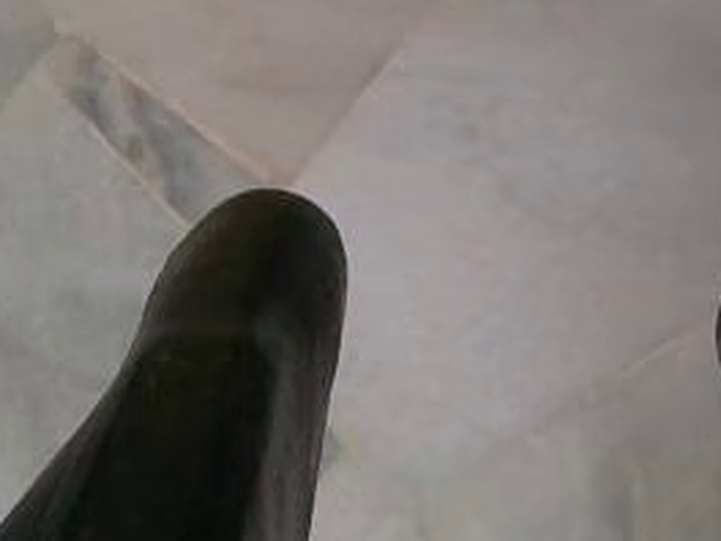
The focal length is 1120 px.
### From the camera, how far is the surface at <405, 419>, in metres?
0.618

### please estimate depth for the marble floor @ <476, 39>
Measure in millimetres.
672

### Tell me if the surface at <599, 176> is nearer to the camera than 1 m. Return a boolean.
true

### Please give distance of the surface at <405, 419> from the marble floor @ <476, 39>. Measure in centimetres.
23.2

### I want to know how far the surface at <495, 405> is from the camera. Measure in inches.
24.0

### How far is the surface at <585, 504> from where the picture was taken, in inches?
23.0

